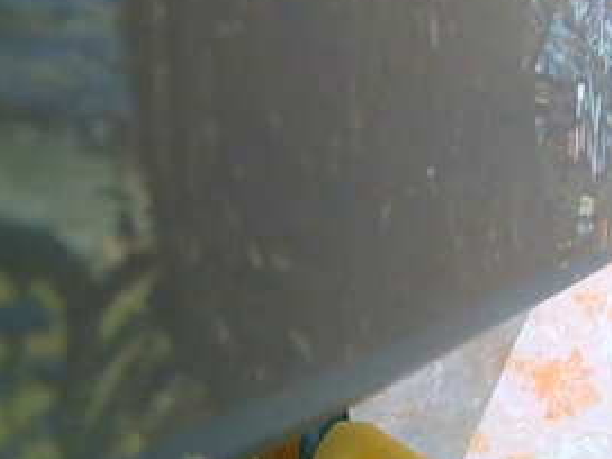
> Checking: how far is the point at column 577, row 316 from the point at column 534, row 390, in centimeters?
7.1 centimeters.
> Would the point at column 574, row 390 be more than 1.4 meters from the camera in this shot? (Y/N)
N.
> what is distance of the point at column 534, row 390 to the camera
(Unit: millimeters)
733 millimeters.
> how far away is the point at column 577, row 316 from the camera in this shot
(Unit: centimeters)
74.6 centimeters.
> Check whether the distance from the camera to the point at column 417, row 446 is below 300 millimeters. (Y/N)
N.
